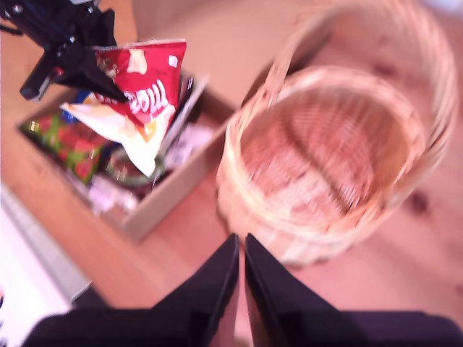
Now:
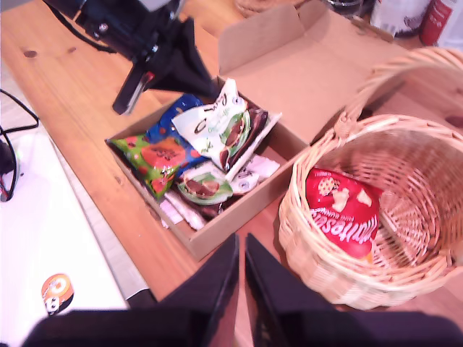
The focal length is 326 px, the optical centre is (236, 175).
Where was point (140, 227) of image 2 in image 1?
[71, 217]
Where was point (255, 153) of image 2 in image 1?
[187, 121]
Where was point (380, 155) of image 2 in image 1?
[312, 109]
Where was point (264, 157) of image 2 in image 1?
[198, 123]
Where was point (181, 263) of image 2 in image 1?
[119, 250]
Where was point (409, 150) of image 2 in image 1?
[339, 103]
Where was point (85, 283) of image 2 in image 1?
[16, 286]
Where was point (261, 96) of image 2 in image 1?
[186, 56]
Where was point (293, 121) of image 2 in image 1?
[222, 81]
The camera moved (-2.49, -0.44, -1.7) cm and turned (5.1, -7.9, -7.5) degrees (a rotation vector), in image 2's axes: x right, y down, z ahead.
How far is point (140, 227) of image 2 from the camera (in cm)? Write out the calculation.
Same point in image 1: (71, 217)
Lens distortion: small
With the camera's turn undone = (71, 217) rotated by (-5.1, 7.9, 7.5) degrees = (117, 225)
Parallax in x = 117 - 140 = -23 px
Pixels from centre = 117 - 236 = -119 px
Depth = (focal length · move right - pixels from centre · move ahead) / parallax = (326 · (-2.49) - (-119) · (-1.7)) / (-23) = (-811.74 - 202.3) / (-23) = -1014.04 / (-23) = 44.1 cm
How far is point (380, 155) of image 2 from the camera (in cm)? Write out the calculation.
Same point in image 1: (312, 109)
Lens distortion: small
With the camera's turn undone = (312, 109) rotated by (-5.1, 7.9, 7.5) degrees = (366, 150)
Parallax in x = 366 - 380 = -14 px
Pixels from centre = 366 - 236 = 130 px
Depth = (focal length · move right - pixels from centre · move ahead) / parallax = (326 · (-2.49) - 130 · (-1.7)) / (-14) = (-811.74 - (-221)) / (-14) = -590.74 / (-14) = 42.2 cm
